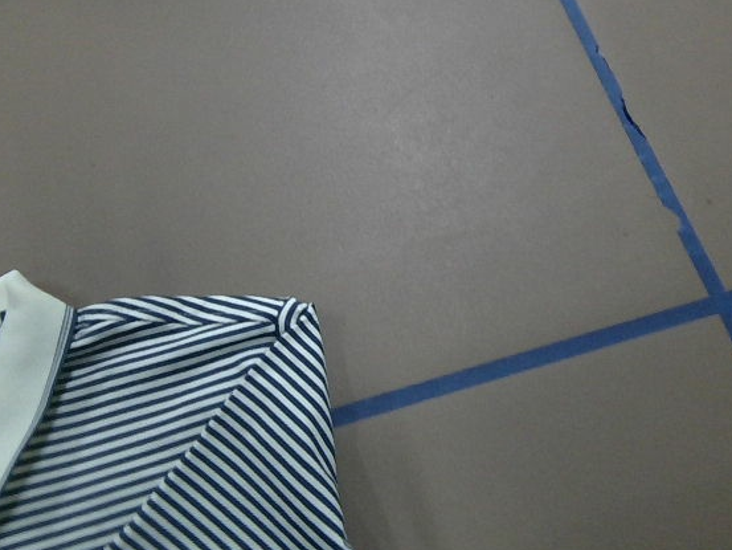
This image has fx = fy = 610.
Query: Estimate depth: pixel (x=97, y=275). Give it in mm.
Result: 352 mm.
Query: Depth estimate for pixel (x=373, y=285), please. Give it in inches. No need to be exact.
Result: Approximately 14 in.
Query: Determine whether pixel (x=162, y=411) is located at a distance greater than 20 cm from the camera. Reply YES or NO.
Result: YES
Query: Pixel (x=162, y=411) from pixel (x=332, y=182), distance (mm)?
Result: Roughly 160 mm in a straight line.
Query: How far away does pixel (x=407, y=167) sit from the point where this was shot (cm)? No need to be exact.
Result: 37 cm, roughly.
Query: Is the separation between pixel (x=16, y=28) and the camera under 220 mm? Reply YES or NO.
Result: NO
